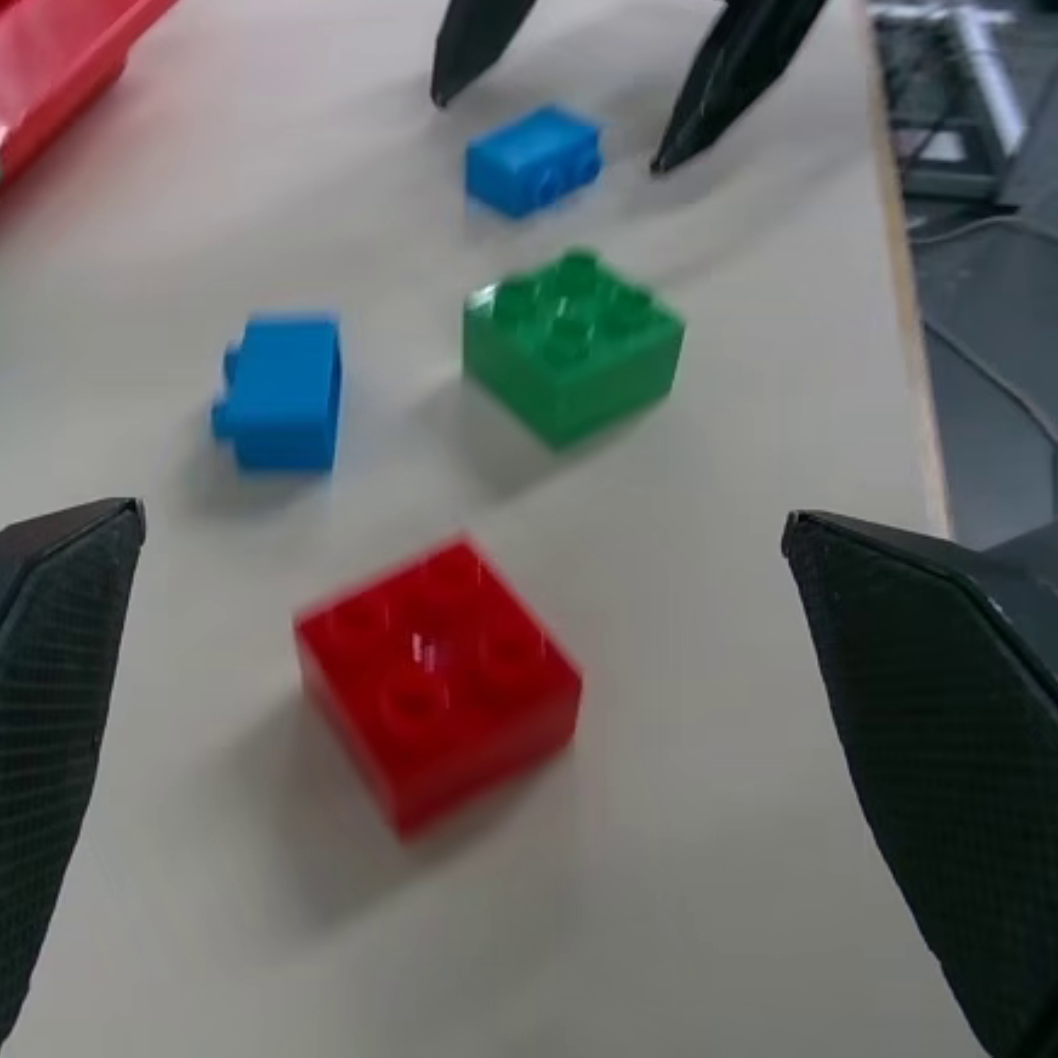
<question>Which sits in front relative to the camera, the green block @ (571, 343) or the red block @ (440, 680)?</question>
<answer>the red block</answer>
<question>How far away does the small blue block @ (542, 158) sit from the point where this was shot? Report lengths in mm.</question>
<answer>roughly 251 mm</answer>
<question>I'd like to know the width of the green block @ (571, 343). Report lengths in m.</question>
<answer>roughly 0.040 m</answer>
